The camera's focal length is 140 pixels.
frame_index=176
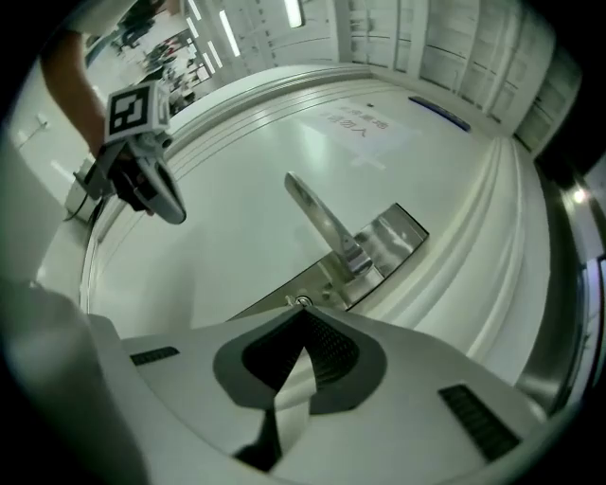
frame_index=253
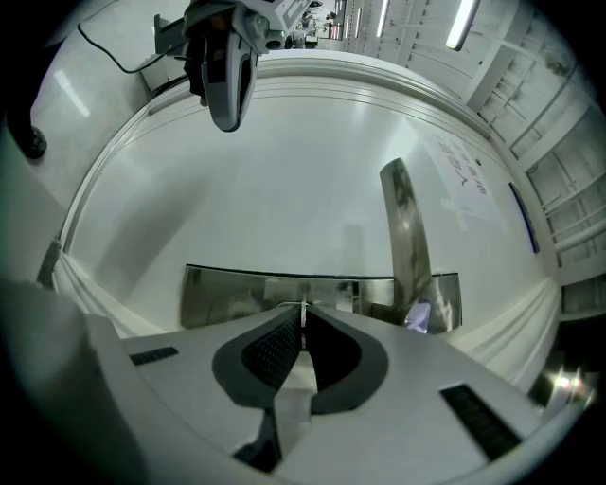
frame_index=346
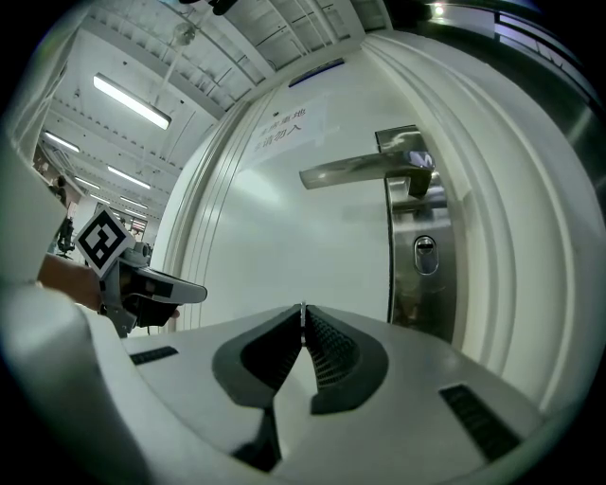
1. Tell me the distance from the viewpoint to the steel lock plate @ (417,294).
118 mm.
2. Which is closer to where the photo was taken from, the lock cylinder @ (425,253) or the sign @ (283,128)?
The lock cylinder.
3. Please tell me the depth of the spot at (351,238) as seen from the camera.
179 mm.
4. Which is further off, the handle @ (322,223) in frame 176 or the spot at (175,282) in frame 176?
The spot at (175,282) in frame 176.
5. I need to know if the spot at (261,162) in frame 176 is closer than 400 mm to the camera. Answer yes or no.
Yes.
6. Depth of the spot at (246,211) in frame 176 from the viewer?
238 mm.
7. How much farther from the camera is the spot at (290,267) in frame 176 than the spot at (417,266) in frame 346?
66 mm.
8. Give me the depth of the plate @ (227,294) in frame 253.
129 mm.
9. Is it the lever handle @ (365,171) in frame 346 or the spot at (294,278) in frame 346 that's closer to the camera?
The lever handle @ (365,171) in frame 346.
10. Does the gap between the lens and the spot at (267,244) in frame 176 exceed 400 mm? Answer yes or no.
No.
